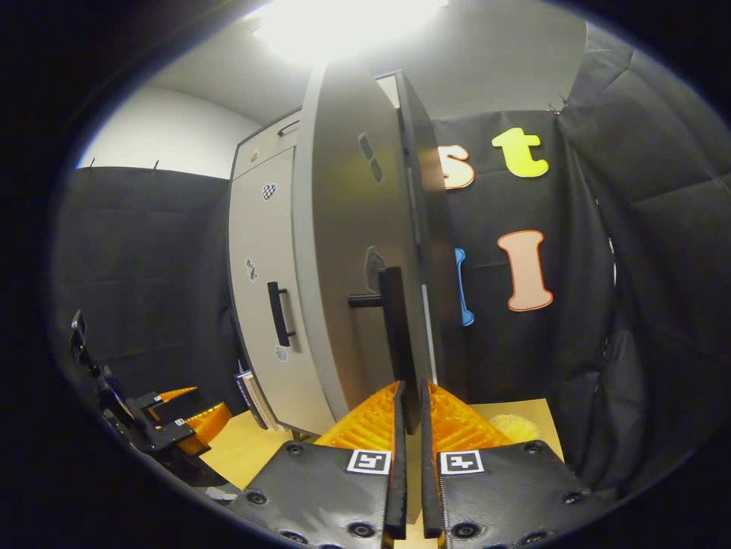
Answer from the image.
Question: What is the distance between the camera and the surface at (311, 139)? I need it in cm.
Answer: 14.6

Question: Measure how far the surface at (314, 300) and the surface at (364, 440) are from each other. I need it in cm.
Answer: 9.3

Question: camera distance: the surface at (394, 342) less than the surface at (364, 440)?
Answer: no

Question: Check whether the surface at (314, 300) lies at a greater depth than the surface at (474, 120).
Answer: no

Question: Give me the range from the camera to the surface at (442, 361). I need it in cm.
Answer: 36.4

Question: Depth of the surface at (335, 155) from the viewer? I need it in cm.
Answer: 17.0

